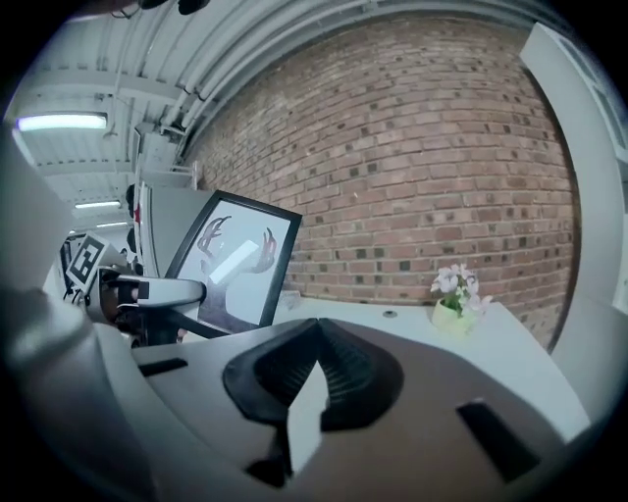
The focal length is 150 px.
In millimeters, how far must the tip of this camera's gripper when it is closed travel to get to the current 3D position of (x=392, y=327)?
467

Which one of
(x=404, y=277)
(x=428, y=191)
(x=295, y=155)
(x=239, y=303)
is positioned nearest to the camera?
(x=239, y=303)

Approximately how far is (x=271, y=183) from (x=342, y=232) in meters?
0.520

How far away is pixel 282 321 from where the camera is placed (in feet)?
1.849

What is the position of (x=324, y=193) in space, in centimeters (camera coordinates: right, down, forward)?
(2.1, -24.6, 66.8)

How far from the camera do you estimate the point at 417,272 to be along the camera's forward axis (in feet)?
1.728

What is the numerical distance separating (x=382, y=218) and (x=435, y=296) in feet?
1.296

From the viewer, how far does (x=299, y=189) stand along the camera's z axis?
0.727 m

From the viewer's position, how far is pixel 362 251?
2.047 feet

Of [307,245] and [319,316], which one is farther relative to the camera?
[307,245]

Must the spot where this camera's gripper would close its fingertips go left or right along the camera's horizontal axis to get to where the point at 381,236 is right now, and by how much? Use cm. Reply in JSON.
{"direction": "right", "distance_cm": 25.8}

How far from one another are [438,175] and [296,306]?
0.835 meters

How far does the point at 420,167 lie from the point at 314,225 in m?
0.524

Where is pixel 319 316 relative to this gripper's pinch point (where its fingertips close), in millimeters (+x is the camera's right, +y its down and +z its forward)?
(5, 238, 472)

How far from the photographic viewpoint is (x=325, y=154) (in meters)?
0.636

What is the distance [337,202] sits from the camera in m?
0.646

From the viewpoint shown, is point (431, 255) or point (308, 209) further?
point (308, 209)

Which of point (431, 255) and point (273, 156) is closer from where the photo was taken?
point (431, 255)

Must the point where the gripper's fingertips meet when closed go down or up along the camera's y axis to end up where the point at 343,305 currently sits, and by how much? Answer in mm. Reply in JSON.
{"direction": "down", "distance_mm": 222}

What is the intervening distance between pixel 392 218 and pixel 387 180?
0.499ft

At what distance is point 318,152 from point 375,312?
76.7 centimetres

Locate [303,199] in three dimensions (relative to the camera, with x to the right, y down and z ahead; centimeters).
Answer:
(-8.1, -23.5, 72.4)

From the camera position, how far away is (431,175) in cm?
45.3

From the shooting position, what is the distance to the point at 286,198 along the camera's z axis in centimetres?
77.3

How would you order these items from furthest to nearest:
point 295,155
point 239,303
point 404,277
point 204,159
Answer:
1. point 204,159
2. point 295,155
3. point 404,277
4. point 239,303

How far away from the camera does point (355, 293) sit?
661mm

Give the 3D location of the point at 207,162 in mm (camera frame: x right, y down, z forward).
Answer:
(-1156, -865, 1185)
